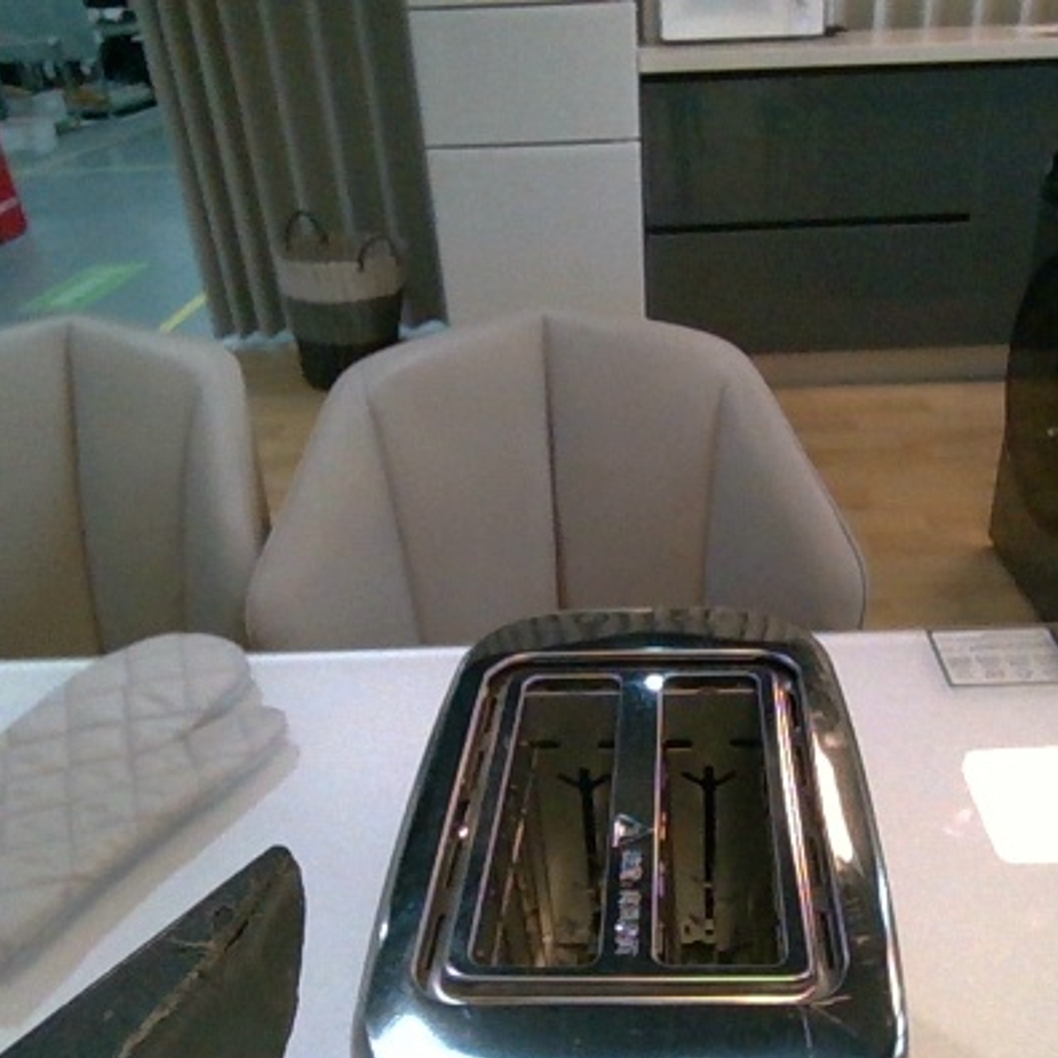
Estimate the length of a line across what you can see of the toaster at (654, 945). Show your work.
Real span ≈ 15.0 cm
Opposite edges: (372, 945), (893, 945)
Apparent span = 893 - 372 = 521 px
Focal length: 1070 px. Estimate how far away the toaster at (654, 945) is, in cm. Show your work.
Depth = focal length · real span / apparent span = 1070 · 15.0 / 521 = 30.8 cm
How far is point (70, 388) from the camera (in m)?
0.943
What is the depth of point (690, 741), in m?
0.433
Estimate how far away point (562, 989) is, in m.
0.291
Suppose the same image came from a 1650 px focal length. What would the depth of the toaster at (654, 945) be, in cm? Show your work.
Depth = focal length · real span / apparent span = 1650 · 15.0 / 521 = 47.5 cm
